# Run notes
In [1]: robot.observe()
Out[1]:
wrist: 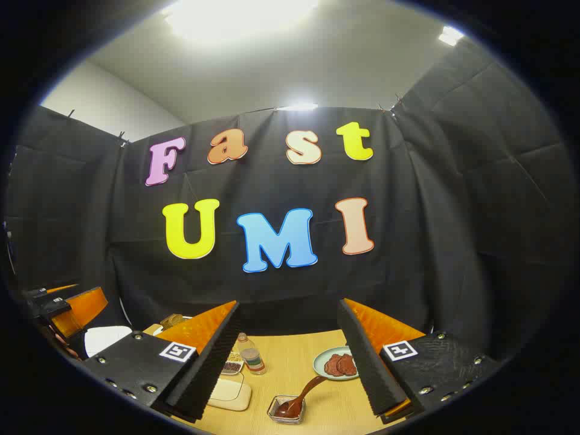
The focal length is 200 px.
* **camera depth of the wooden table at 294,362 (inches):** 19.4
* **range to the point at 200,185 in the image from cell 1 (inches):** 36.5
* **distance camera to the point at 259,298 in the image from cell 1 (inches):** 32.8
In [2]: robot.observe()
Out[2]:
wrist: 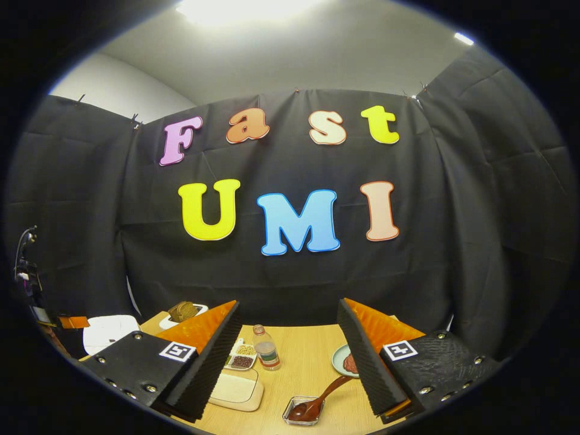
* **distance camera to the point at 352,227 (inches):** 31.6
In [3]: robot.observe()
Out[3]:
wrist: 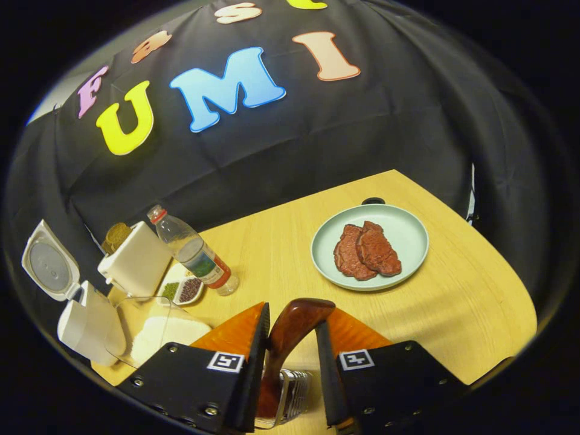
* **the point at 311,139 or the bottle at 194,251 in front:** bottle at 194,251
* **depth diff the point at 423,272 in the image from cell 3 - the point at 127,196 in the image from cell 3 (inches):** -14.7
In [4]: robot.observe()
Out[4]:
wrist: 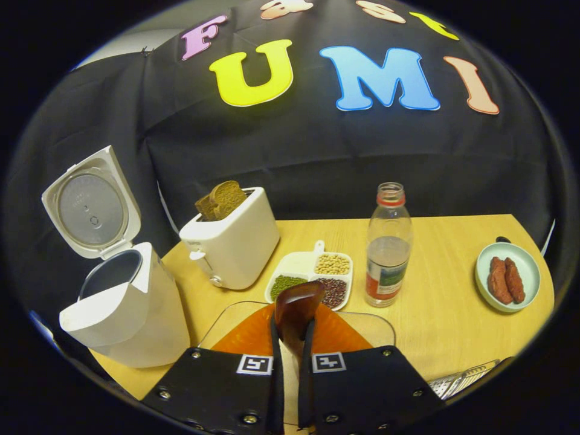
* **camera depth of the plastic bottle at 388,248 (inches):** 8.0
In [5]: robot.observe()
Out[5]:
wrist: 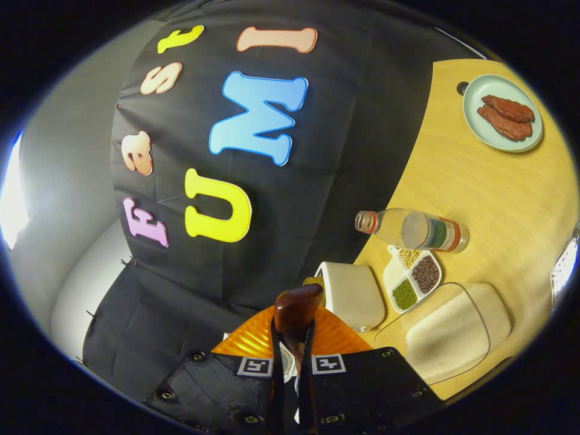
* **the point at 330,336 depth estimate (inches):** 3.6
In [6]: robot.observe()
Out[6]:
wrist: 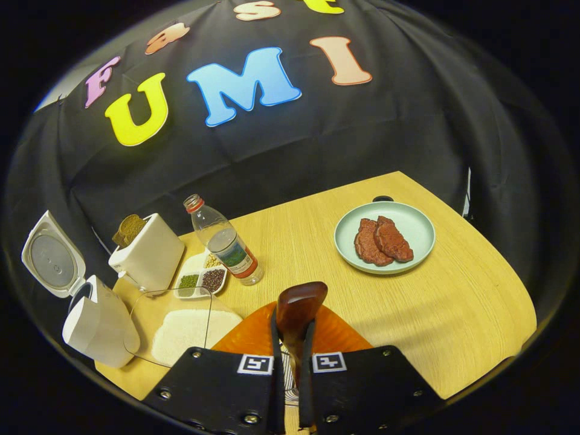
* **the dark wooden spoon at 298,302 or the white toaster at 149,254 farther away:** white toaster
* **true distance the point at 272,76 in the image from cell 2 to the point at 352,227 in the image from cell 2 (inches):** 89.5
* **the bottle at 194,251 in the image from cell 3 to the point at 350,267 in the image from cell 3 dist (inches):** 9.8
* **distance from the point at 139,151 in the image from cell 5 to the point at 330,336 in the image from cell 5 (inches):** 39.4
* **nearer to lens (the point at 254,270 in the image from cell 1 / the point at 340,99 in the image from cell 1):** point at 254,270 in the image from cell 1
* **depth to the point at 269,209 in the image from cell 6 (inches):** 23.9
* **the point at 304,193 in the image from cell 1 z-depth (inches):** 36.2
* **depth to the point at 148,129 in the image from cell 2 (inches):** 31.5
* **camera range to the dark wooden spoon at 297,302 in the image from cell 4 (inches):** 3.6
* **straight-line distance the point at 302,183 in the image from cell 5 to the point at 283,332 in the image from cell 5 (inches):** 22.7
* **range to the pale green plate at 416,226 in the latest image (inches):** 13.1
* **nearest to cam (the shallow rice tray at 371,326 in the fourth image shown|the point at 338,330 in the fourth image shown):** point at 338,330 in the fourth image shown
